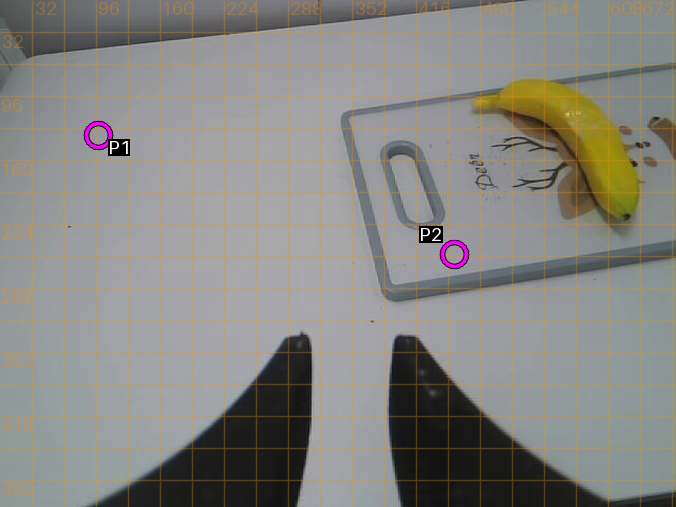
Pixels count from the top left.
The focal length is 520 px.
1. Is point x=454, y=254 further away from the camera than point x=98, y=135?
No
